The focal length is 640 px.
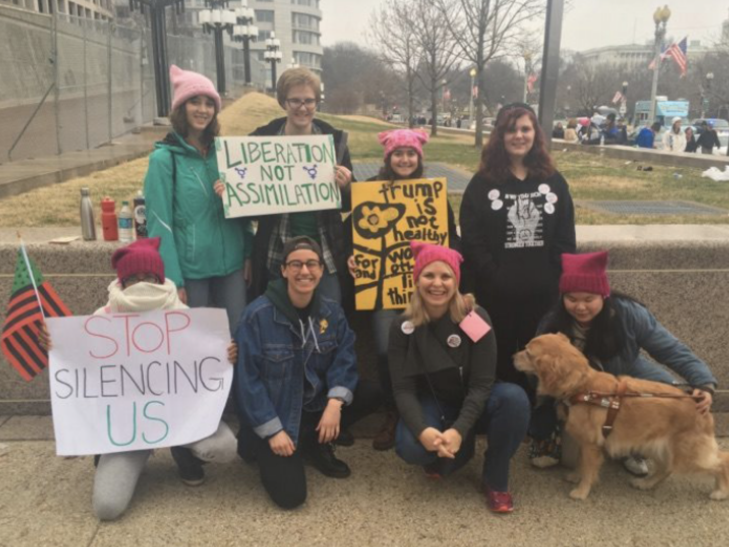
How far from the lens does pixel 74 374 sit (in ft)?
11.2

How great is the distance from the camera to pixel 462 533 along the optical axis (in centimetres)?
314

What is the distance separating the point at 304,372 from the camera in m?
3.55

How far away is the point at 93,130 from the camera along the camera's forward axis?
15.8 metres

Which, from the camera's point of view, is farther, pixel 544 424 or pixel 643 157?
pixel 643 157

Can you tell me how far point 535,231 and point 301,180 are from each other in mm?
1402

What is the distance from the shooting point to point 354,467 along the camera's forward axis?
3768mm

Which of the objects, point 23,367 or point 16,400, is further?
point 16,400

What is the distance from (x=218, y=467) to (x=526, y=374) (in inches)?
73.4

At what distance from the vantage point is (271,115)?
2976 cm

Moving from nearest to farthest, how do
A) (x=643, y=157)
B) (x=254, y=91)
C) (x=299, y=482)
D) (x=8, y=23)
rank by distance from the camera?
(x=299, y=482) → (x=8, y=23) → (x=643, y=157) → (x=254, y=91)

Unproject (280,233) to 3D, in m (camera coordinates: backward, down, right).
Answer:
(-3.84, -0.24, -0.50)

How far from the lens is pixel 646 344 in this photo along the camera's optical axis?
11.5 feet

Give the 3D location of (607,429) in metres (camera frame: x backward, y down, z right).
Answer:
(-3.26, 0.80, 1.24)

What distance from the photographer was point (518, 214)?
12.1ft

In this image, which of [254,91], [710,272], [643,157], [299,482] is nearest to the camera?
[299,482]

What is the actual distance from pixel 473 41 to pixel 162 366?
2662cm

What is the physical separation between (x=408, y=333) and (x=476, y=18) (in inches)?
1017

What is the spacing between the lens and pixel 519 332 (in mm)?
3857

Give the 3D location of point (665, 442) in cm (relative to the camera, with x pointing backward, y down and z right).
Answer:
(-327, 87, 154)

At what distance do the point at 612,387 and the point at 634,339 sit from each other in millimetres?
403

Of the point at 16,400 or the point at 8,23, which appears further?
the point at 8,23

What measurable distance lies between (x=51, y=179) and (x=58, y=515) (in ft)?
23.4
